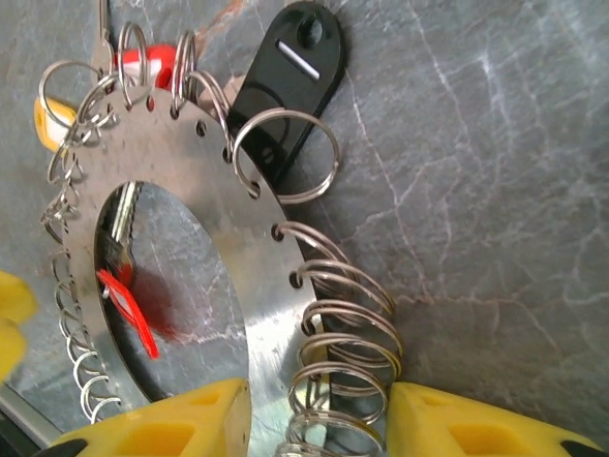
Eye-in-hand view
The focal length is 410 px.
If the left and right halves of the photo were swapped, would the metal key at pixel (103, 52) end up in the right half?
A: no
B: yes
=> B
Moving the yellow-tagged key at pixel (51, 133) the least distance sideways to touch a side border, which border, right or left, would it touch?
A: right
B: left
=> B
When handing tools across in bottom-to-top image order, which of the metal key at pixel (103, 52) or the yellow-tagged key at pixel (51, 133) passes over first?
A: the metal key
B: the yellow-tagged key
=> B
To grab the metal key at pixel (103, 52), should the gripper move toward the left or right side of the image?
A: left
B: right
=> A
